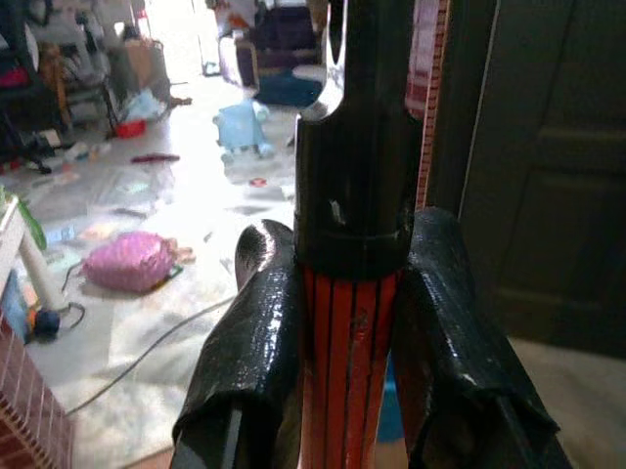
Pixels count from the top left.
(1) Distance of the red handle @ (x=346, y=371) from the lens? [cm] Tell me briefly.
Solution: Roughly 8.3 cm from the viewpoint.
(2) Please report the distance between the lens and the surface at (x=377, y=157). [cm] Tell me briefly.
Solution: Somewhere near 6.4 cm.
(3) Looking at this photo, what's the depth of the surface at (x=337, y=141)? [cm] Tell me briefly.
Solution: Close to 6.4 cm.
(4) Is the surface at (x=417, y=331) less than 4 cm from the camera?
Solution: No
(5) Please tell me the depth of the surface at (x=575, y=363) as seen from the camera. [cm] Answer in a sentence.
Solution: I'd say 104.3 cm.
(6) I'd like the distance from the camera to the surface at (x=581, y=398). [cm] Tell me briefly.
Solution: Approximately 95.5 cm.
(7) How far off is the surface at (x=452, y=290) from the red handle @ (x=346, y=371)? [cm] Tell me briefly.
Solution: Best guess: 3.0 cm.
